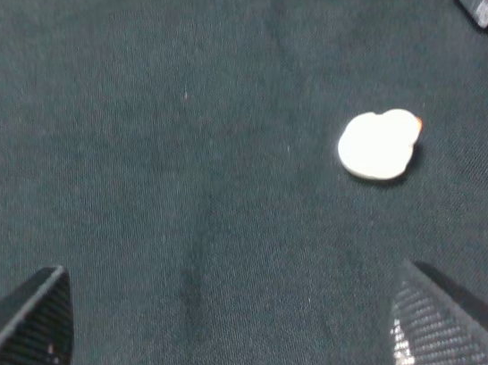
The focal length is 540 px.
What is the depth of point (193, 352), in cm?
32.2
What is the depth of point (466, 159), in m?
0.372
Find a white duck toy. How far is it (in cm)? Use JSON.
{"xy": [375, 145], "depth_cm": 34.3}
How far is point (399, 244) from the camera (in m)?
0.348
